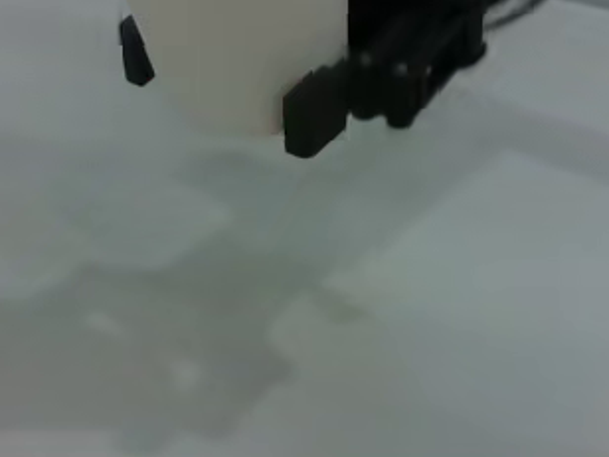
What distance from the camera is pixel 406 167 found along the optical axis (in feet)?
1.99

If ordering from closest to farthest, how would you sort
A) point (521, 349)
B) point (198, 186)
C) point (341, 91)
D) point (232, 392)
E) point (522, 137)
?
point (341, 91) → point (232, 392) → point (521, 349) → point (198, 186) → point (522, 137)

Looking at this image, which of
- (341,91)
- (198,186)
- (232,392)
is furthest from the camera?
(198,186)

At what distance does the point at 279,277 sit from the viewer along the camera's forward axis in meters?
0.50

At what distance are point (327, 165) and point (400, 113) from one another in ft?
0.74

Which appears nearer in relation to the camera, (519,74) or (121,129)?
(121,129)

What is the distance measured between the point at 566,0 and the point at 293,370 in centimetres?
51.4

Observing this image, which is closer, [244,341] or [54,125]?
[244,341]

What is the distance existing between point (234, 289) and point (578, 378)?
13.9 centimetres

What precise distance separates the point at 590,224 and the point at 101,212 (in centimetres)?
23.5

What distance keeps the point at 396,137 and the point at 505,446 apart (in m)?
0.24

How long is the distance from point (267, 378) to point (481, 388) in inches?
3.24

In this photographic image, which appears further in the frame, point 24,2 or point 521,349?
point 24,2

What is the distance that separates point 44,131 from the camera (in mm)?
571

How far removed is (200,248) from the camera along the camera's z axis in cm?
50.7

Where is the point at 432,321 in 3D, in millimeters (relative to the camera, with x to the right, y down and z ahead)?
(52, 38, 492)

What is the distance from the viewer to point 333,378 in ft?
1.47

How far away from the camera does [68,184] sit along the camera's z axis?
533 mm

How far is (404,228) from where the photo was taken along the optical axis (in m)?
0.55

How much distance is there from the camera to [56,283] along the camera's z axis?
0.47 metres

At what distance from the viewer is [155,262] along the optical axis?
0.49 meters

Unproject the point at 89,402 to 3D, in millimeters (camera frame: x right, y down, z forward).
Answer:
(-74, 60, 409)

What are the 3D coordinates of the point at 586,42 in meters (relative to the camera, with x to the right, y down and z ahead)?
(0.183, -0.121, 0.808)
